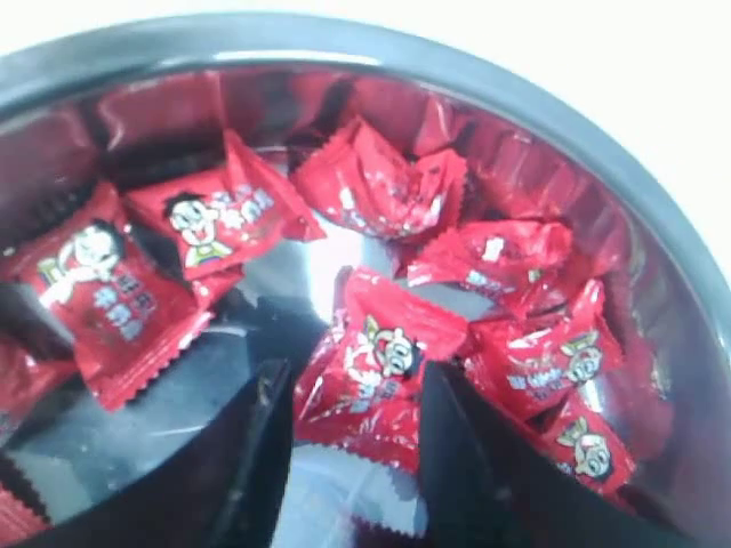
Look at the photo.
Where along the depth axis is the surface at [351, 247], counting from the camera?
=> Roughly 0.135 meters.
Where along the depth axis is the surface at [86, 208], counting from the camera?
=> Roughly 0.109 meters.
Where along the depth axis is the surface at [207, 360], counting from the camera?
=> Roughly 0.126 meters.
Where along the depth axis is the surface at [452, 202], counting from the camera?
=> Roughly 0.127 meters.
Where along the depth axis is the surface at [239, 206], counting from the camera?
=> Roughly 0.110 meters.
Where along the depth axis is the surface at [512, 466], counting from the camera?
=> Roughly 0.079 meters.
